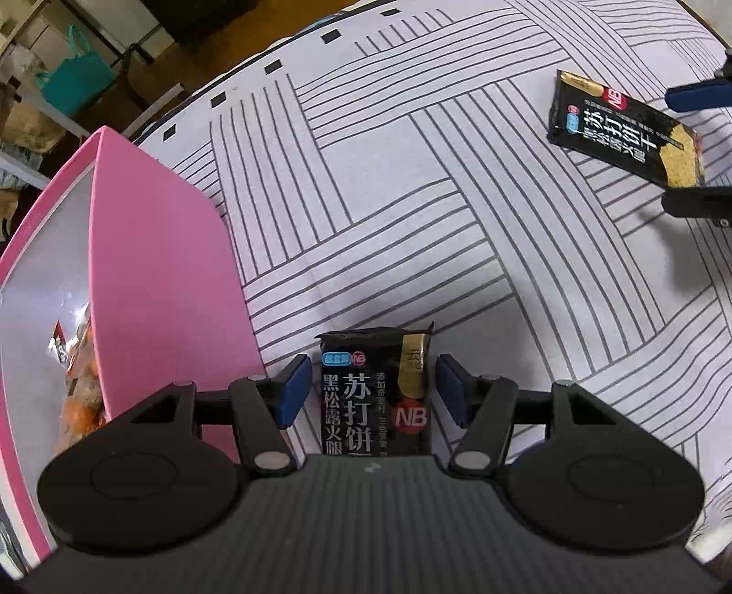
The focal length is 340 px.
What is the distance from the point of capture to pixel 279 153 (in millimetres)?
204

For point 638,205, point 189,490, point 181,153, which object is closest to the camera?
point 189,490

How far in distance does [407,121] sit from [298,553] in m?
0.204

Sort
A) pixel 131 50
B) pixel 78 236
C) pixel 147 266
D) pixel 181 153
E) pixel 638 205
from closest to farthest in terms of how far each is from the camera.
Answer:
pixel 147 266 < pixel 638 205 < pixel 78 236 < pixel 181 153 < pixel 131 50

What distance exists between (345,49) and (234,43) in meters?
1.060

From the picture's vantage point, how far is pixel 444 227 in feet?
0.551

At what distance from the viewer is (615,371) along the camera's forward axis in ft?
0.435

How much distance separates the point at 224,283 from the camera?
17.6 cm

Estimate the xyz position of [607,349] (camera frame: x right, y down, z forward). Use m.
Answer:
(0.117, 0.032, 0.136)

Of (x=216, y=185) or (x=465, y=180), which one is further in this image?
(x=216, y=185)

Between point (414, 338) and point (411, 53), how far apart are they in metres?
0.192

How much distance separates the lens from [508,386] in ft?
0.312

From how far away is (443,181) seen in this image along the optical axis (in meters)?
0.173

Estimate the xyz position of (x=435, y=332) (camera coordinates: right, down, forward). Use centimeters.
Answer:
(3.1, 2.3, 15.9)

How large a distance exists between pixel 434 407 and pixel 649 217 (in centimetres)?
16.0

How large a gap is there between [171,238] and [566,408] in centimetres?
17.0

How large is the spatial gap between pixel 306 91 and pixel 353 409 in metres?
0.207

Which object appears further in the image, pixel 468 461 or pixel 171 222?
pixel 171 222

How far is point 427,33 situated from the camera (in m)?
0.200

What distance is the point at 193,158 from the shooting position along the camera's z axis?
22.5cm

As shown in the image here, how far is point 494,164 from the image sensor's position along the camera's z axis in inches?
6.64

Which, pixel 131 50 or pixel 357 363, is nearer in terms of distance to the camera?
pixel 357 363

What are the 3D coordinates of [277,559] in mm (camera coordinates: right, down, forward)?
(-13, 39, 35)
